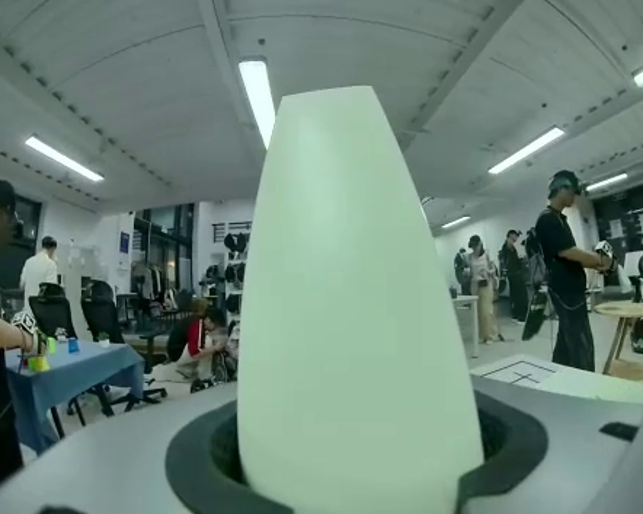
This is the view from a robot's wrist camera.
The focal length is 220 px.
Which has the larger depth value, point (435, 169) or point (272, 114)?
Point (435, 169)
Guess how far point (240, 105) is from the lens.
1.80 meters
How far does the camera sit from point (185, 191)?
3.62 meters
